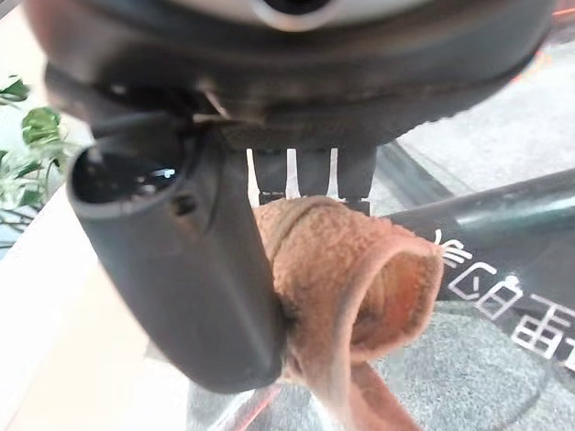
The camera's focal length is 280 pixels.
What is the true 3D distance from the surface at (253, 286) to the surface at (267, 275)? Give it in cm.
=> 0.7 cm.
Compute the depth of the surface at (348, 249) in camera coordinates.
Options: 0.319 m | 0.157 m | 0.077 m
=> 0.077 m
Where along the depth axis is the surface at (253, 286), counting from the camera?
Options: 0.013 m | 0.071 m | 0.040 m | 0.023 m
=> 0.071 m
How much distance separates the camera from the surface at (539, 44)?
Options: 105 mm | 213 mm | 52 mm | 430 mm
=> 52 mm
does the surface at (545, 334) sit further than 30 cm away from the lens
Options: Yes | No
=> No
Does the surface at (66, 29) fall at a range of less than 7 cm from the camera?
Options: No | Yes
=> Yes
